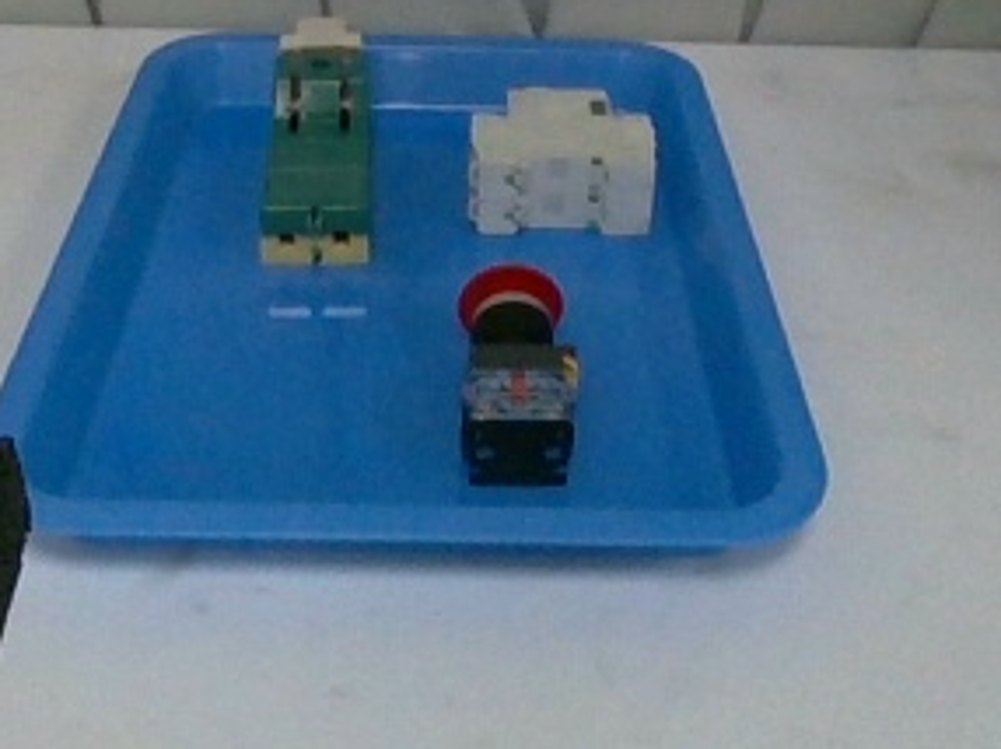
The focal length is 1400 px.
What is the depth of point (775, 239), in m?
0.591
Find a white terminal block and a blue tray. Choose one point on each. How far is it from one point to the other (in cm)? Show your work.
White terminal block: pixel (561, 162), depth ≈ 57.5 cm
Blue tray: pixel (218, 393), depth ≈ 49.8 cm
Offset across the image ≈ 15.3 cm
Depth offset = 57.5 − 49.8 = 7.7 cm
Straight-line distance = √(offset across the image² + depth offset²) = √(15.3² + 7.7²) = 17.1 cm
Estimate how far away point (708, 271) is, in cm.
53.6
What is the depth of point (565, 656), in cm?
40.1
